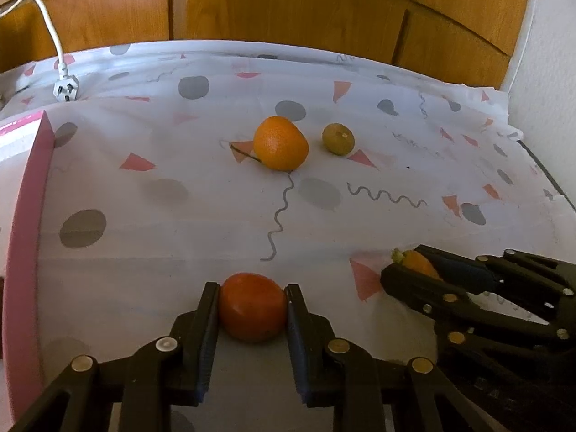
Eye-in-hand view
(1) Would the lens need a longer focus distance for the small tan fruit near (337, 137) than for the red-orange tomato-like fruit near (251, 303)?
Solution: Yes
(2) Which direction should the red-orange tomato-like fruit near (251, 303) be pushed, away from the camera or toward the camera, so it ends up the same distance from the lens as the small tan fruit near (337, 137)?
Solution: Away from the camera
